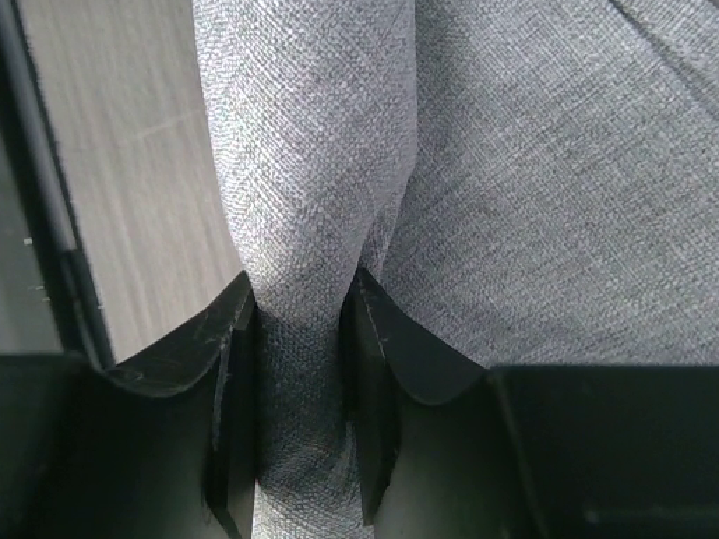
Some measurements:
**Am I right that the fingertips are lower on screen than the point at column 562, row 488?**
no

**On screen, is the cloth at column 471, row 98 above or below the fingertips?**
above

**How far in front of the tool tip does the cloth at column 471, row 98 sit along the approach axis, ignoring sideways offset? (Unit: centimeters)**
1.8 cm

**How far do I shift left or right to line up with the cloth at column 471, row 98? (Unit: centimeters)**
right: 3.7 cm

